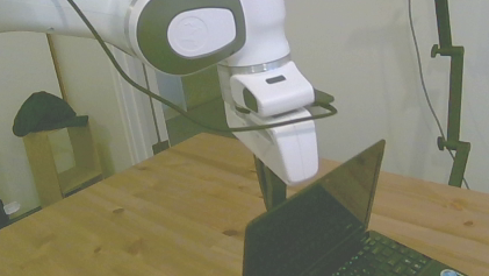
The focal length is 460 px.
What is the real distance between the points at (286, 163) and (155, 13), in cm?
19.5
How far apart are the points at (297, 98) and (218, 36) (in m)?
0.10
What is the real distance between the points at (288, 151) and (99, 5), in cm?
26.4
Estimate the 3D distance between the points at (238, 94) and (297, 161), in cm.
9.6
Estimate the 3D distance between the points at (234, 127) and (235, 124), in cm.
1.1
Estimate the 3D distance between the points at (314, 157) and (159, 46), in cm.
19.3
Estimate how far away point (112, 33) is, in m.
0.52
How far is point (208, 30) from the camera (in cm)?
43.9
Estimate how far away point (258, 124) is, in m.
0.53
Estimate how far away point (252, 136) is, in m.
0.55
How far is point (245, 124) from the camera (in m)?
0.56
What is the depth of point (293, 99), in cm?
46.5
